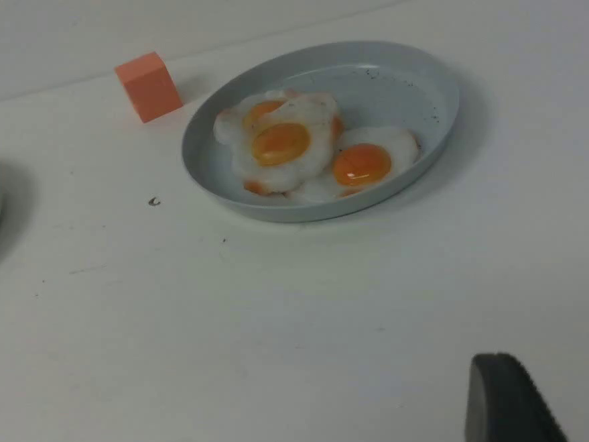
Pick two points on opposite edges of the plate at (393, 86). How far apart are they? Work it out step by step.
Real span ≈ 18.5 cm
Opposite edges: (186, 169), (459, 94)
Span in the image = √((459 - 186)² + (169 - 94)²) = 283 px
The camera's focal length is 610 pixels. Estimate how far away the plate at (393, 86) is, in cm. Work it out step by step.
Distance = focal length × real span / span in the image = 610 × 18.5 / 283 = 39.9 cm
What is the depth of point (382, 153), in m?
0.372
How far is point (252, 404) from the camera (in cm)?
27.9
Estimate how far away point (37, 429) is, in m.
0.296
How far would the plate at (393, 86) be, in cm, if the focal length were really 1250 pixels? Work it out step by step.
Distance = focal length × real span / span in the image = 1250 × 18.5 / 283 = 81.7 cm
